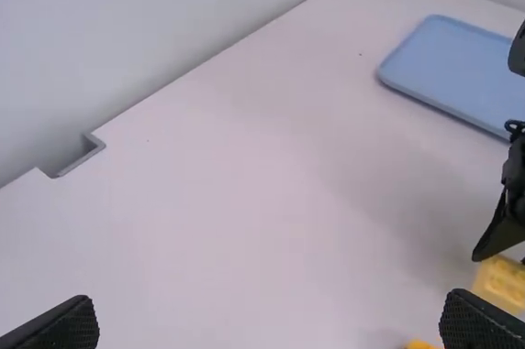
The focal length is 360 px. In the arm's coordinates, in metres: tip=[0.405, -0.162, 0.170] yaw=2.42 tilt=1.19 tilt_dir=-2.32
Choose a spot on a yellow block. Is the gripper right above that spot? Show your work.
Yellow block: at (503, 279)
Where the gripper would land: below the image
Gap right in the image ~ 0.197 m
Gap up in the image ~ 0.095 m
Image right, in the arm's axes = (cos(yaw), sin(yaw)) = (cos(2.42), sin(2.42)) = (-0.751, 0.661)
Image up, in the arm's axes = (-sin(yaw), cos(yaw)) = (-0.661, -0.751)
Move = gap right * image right + gap up * image up = 0.197 * (-0.751, 0.661) + 0.095 * (-0.661, -0.751) = (-0.211, 0.059) m
Target = tip + move = (0.405, -0.162) + (-0.211, 0.059) = (0.194, -0.103) m
Distance to move = sqrt((-0.211)**2 + 0.059**2) = 0.219 m
Lined up (within 0.02 m)? 0.219 >= 0.02, so no
